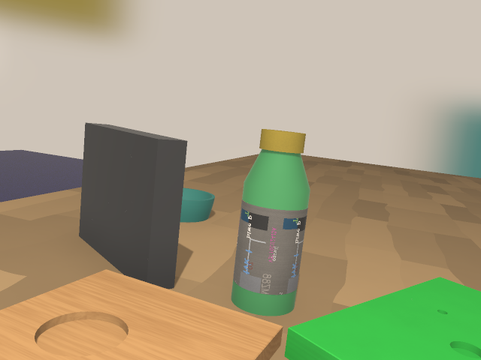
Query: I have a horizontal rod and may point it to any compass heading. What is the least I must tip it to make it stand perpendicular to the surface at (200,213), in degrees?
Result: 12 degrees
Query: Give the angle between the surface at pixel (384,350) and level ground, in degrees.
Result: 0 degrees
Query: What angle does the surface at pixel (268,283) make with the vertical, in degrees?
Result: 0 degrees
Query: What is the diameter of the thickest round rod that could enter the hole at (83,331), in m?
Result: 0.04 m
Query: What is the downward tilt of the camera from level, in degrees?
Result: 8 degrees
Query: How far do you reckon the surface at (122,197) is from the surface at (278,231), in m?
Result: 0.13 m
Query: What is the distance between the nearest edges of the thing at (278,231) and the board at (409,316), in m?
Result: 0.04 m
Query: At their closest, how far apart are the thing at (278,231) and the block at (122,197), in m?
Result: 0.04 m
